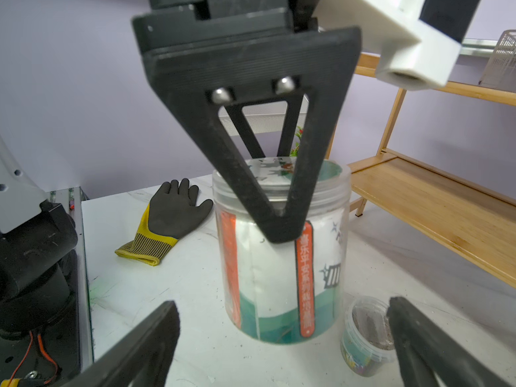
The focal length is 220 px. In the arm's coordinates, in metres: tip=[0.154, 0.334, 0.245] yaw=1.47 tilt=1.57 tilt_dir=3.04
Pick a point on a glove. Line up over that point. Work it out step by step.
Glove: pixel (172, 216)
Spot straight below the gripper: below the image
Offset right in the image ≈ -0.205 m
Offset up in the image ≈ 0.315 m
Image right, in the arm's axes = (cos(yaw), sin(yaw)) = (cos(1.47), sin(1.47)) = (0.101, 0.995)
Image up, in the arm's axes = (-sin(yaw), cos(yaw)) = (-0.995, 0.101)
Move = offset right × image right + offset up × image up = -0.205 × (0.101, 0.995) + 0.315 × (-0.995, 0.101) = (-0.334, -0.172) m
Goal = tip + move = (0.154, 0.334) + (-0.334, -0.172) = (-0.180, 0.162) m
Length of the move = √((-0.334)² + (-0.172)²) = 0.376 m
Lined up before moving (within 0.02 m)? 0.376 ≥ 0.02, so no
